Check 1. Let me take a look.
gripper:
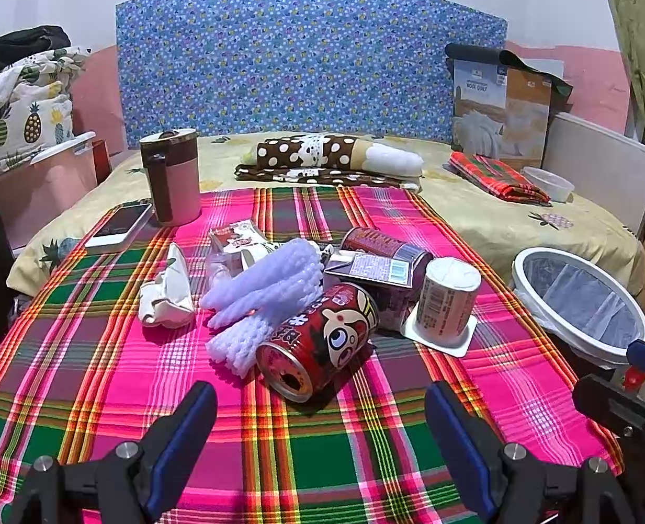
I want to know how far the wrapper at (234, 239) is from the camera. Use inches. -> Approx. 13.1 inches.
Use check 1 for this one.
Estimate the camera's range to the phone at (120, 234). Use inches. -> Approx. 15.4 inches.
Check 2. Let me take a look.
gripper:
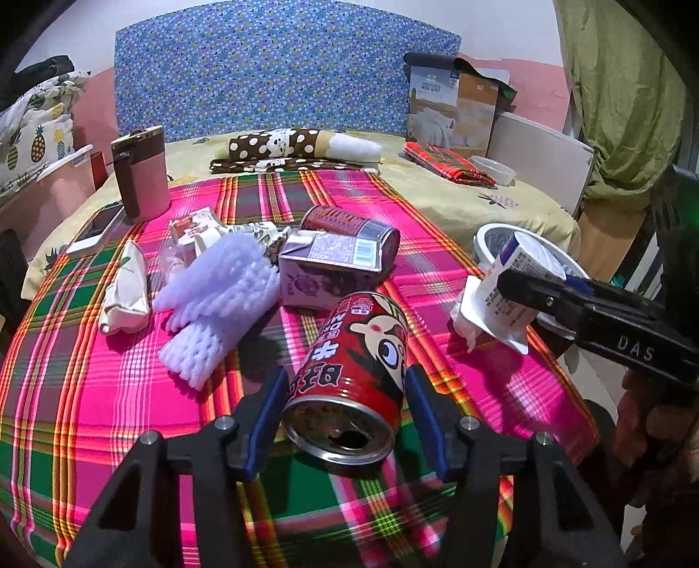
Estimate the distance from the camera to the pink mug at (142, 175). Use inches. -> Approx. 10.0 inches.
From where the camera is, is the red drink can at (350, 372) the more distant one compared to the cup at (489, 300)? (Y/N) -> N.
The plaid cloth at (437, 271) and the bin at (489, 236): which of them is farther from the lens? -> The bin.
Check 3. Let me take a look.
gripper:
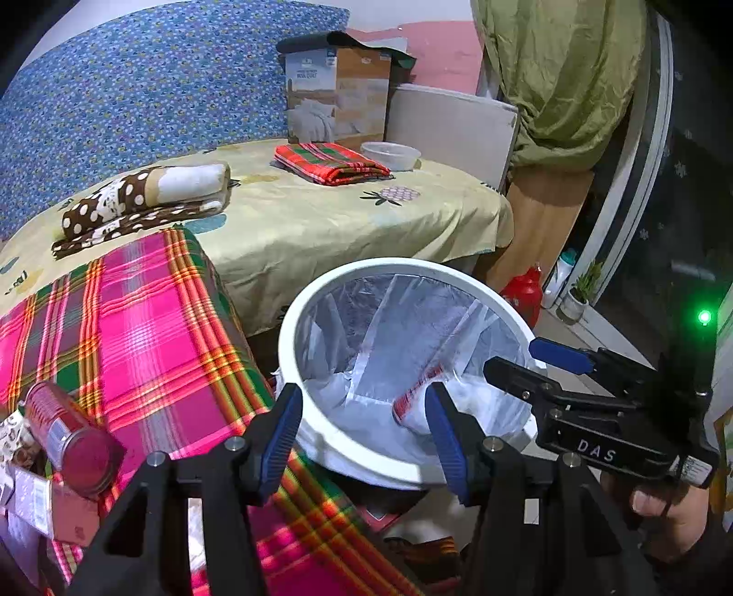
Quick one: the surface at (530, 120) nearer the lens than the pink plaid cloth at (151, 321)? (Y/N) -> N.
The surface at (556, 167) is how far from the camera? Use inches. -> Approx. 27.1 inches.
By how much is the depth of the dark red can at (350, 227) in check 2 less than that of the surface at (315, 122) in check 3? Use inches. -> 29.3 inches.
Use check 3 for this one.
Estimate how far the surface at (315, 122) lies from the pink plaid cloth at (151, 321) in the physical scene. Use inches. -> Approx. 43.8 inches.
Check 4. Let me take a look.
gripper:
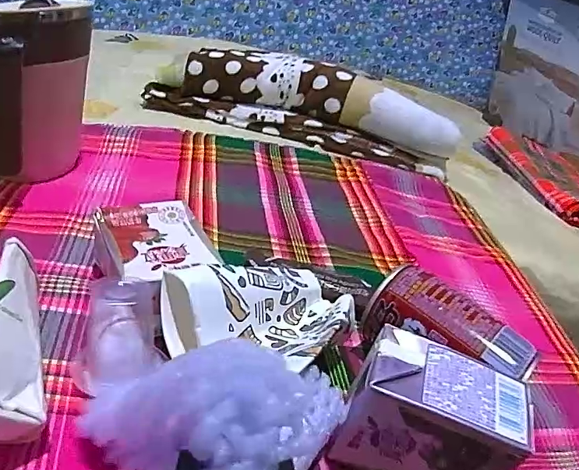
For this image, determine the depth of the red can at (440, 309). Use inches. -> Approx. 8.5 inches.
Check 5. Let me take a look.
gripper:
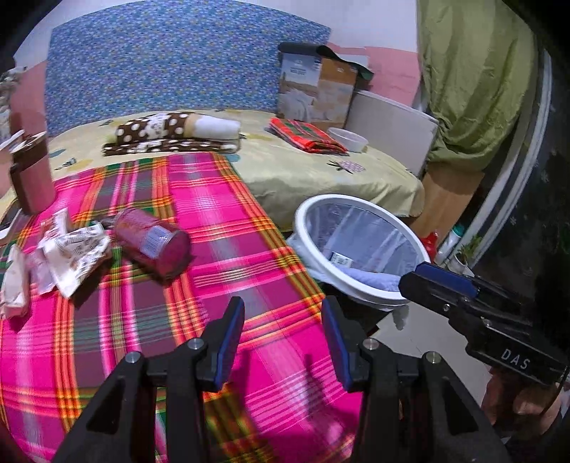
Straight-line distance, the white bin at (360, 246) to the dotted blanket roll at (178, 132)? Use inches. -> Approx. 25.6 inches.
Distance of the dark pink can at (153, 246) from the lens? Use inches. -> Approx. 6.8 inches.
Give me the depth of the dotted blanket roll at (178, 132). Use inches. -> Approx. 23.6 inches.
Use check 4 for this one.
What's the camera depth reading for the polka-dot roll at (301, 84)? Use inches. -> Approx. 29.1 inches.
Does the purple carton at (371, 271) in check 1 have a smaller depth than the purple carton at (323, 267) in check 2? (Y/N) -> N.
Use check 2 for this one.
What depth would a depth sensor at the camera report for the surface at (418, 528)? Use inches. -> Approx. 4.0 inches.
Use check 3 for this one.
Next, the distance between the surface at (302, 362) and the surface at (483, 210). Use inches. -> Approx. 29.9 inches.
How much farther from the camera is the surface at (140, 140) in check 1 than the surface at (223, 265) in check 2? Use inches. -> 9.6 inches.
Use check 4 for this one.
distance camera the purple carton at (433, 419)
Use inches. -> Approx. 6.1 inches.
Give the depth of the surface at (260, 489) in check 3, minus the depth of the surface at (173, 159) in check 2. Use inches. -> -28.3 inches.
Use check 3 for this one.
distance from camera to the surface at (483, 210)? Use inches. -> Approx. 29.9 inches.
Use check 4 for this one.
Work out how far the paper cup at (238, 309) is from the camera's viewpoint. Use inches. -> Approx. 7.8 inches.
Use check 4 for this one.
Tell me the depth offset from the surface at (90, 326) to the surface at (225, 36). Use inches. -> Approx. 44.5 inches.
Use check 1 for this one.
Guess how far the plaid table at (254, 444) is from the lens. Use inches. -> Approx. 6.8 inches.
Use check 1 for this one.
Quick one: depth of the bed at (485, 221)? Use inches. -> Approx. 27.7 inches.
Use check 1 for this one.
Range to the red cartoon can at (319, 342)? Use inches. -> Approx. 7.6 inches.
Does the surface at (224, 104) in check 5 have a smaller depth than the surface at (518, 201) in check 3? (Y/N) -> N.
